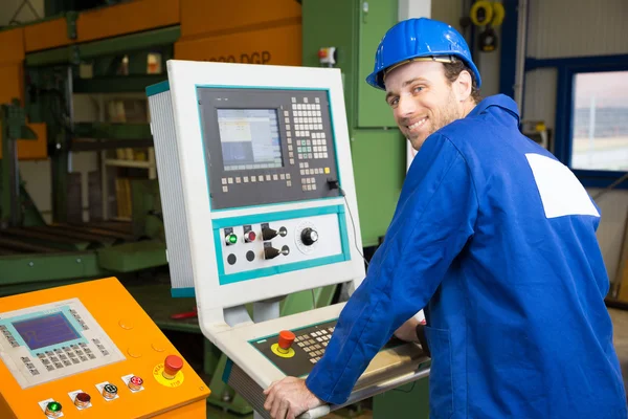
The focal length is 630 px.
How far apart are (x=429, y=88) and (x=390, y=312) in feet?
1.57

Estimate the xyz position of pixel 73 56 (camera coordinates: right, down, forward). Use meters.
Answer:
(-1.49, -0.95, 3.91)

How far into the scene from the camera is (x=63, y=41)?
4035 millimetres

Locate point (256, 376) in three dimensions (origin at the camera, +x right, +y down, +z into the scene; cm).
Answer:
(-11, 33, 126)

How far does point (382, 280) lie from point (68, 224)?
11.8ft

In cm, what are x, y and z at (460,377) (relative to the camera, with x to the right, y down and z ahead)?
(26, 30, 111)

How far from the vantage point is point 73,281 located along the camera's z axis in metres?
3.38

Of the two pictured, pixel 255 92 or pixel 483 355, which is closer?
pixel 483 355

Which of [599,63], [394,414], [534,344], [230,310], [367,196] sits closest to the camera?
[534,344]

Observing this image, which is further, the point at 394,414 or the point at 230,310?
the point at 394,414

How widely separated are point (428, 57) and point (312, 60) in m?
1.25

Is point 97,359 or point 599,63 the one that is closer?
point 97,359

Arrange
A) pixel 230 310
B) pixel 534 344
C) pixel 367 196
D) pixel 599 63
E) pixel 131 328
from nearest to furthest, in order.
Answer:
1. pixel 534 344
2. pixel 131 328
3. pixel 230 310
4. pixel 367 196
5. pixel 599 63

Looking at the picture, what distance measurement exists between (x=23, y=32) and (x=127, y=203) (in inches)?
87.0

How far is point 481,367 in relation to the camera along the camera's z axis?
111 cm

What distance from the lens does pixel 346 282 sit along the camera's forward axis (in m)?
1.75

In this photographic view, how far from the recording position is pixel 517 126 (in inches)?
49.6

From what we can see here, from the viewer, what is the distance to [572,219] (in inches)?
45.5

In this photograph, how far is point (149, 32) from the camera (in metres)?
3.35

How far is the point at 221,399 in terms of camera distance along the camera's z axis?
8.24 ft

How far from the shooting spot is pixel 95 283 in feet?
4.44

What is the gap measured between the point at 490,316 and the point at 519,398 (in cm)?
15

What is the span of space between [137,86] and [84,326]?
274cm
